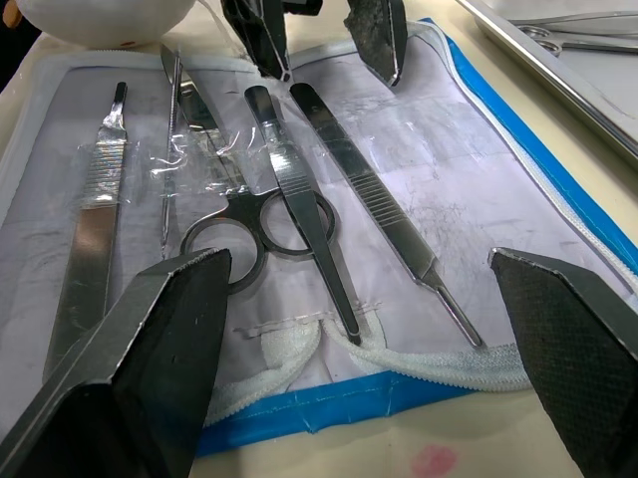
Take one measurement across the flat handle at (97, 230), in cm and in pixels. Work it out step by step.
True span ≈ 1.1 cm
Edge pixels: (74, 225), (115, 234)
Apparent span = √((115 - 74)² + (234 - 225)²) = 42 px
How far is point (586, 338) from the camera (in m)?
0.06
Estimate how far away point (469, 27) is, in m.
0.24
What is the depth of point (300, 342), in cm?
9.8
